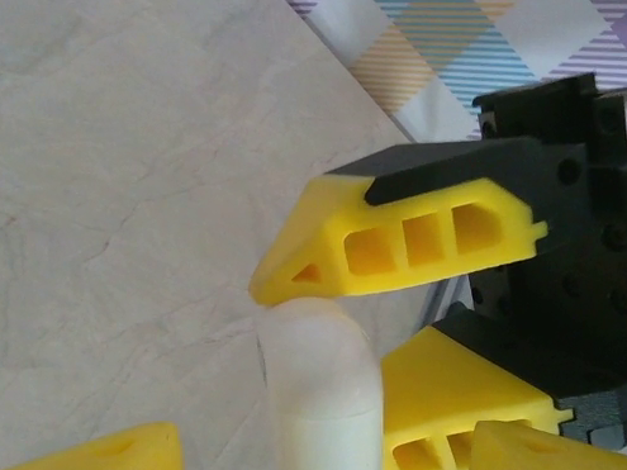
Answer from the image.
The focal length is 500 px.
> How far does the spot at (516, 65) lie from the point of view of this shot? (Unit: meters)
0.606 metres from the camera.
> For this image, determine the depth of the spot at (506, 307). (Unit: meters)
Maybe 0.153 metres.
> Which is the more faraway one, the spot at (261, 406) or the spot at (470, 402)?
the spot at (261, 406)
